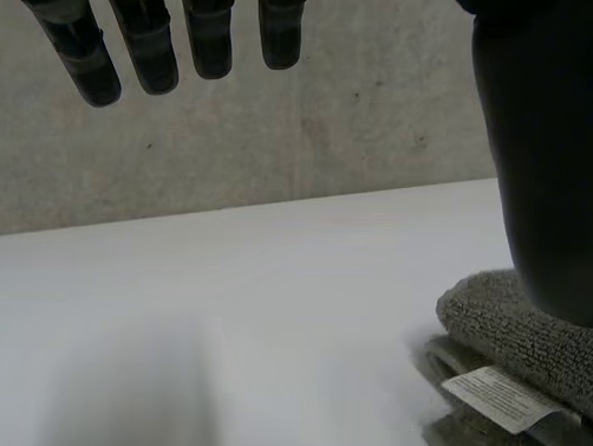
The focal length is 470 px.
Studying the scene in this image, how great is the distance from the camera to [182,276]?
454 mm

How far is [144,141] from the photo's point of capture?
2.080ft

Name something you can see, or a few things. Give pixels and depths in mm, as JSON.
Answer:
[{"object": "white label", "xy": [497, 398], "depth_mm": 219}, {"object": "towel", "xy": [558, 353], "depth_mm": 201}]

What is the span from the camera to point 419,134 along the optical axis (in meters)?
0.752

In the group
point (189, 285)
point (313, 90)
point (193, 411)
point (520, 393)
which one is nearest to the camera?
point (520, 393)

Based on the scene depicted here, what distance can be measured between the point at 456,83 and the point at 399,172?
0.549ft

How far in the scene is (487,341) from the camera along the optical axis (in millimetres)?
223

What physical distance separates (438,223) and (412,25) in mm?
316

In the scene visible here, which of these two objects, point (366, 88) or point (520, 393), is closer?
point (520, 393)

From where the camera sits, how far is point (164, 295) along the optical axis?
0.414 meters

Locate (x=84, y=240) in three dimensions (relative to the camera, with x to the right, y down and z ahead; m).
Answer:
(-0.263, 0.022, 0.574)

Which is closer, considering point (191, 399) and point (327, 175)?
point (191, 399)

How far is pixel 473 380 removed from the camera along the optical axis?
0.758 ft

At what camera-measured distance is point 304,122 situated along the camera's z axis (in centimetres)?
69.1

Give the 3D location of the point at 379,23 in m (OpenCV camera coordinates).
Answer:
(0.122, -0.294, 0.681)

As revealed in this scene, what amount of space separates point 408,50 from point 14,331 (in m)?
0.627

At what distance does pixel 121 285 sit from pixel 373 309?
236 mm

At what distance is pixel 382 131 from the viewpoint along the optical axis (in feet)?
2.401
